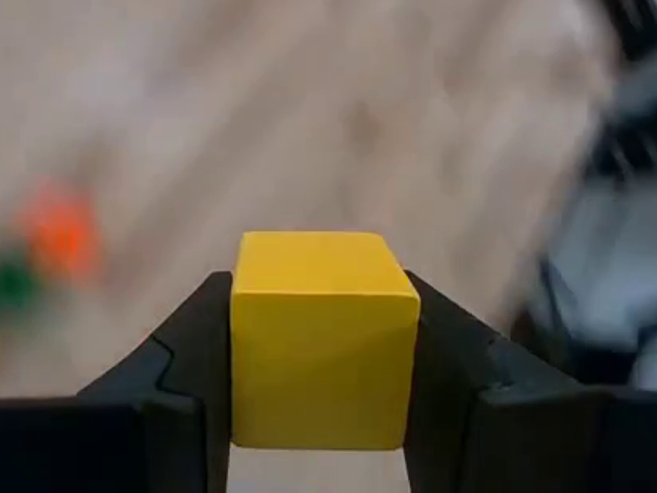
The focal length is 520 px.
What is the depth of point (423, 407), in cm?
7.9
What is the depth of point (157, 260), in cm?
32.2
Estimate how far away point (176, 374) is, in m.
0.06
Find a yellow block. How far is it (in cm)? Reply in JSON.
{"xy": [322, 337], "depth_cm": 8.0}
